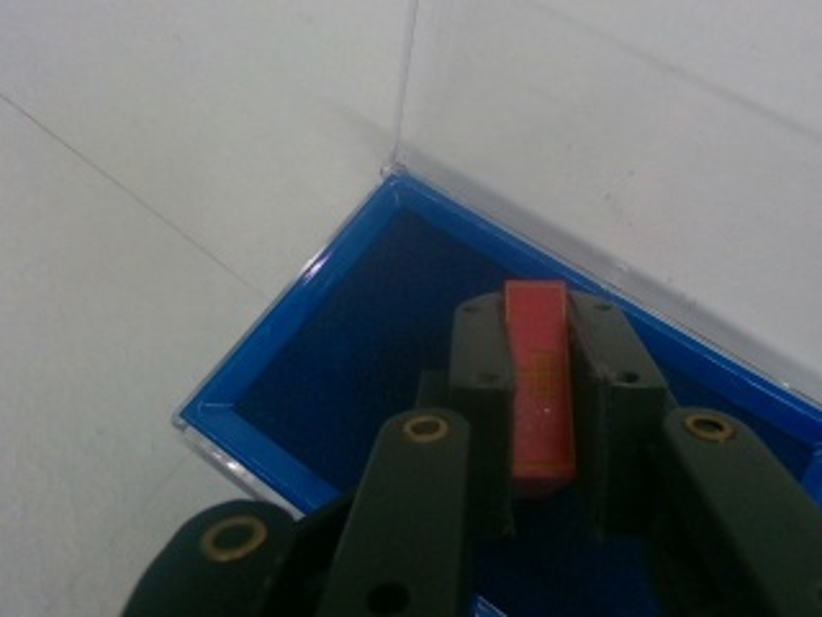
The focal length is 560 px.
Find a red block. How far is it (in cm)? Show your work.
Position in the image: (543, 379)
Edges: (535, 280), (543, 488)
Size in the image = sqrt((543 - 535)^2 + (488 - 280)^2) = 208 px
Actual size ≈ 3.7 cm
Distance from the camera = focal length * actual size / size in the image = 560 * 3.7 / 208 = 10.0 cm
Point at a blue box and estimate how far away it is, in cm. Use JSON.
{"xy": [363, 338], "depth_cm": 13.6}
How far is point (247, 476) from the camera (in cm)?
12.3
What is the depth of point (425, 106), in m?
0.184
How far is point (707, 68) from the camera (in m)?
0.191
